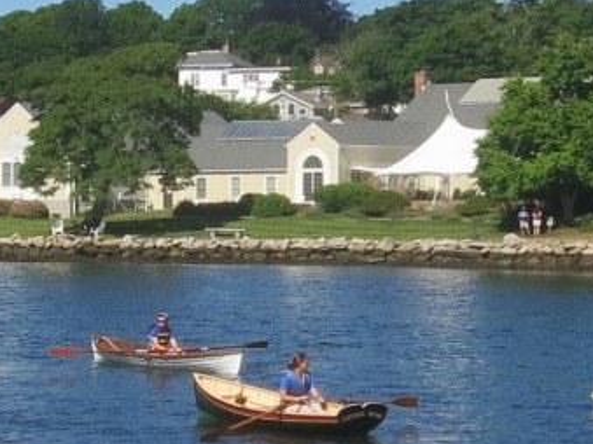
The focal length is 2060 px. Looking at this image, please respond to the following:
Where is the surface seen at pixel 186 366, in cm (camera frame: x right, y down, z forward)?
(-290, 380, 5404)

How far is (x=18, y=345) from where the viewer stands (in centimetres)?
6399

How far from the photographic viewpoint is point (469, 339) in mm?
65126

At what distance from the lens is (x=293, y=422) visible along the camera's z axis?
4140cm

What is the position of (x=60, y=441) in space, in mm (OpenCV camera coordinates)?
(-4900, 4556, 42644)

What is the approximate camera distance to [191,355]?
53765 millimetres

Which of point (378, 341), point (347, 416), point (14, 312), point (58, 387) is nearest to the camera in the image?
point (347, 416)

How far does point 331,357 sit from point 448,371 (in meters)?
4.89

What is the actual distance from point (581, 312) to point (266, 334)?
44.3 feet

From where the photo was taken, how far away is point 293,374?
4183 centimetres

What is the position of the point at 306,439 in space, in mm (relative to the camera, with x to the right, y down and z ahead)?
(212, 4399, 41457)

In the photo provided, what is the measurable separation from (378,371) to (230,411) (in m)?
14.4

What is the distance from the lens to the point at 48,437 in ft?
142

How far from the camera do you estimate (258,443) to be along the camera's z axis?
4128 cm

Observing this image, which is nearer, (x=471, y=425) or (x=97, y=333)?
(x=471, y=425)

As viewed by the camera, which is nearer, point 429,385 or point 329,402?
point 329,402

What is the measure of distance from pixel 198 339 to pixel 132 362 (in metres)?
10.3

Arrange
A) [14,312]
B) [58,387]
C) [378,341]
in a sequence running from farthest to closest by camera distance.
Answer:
[14,312], [378,341], [58,387]

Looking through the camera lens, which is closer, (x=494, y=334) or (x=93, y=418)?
(x=93, y=418)

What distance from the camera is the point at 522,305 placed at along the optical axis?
77976mm

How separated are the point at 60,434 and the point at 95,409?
4.05 meters

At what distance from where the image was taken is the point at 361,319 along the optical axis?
2861 inches

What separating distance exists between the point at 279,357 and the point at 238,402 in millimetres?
17632
